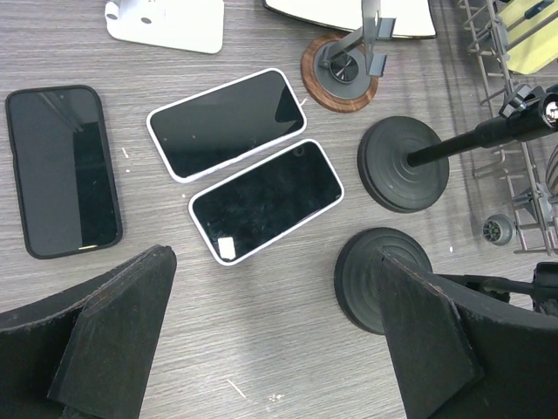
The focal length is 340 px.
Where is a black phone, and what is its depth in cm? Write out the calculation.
Location: (63, 170)
Endpoints: (49, 87), (76, 253)
Size in pixels = sqrt((76 - 49)^2 + (253 - 87)^2) = 168 px
Physical size: about 15.1 cm
Depth = focal length * physical size / size in pixels = 340 * 15.1 / 168 = 30.6 cm
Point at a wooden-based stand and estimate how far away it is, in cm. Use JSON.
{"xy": [340, 74], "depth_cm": 37.6}
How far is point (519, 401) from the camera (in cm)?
6.4
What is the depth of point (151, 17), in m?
0.303
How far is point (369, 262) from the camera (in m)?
0.349
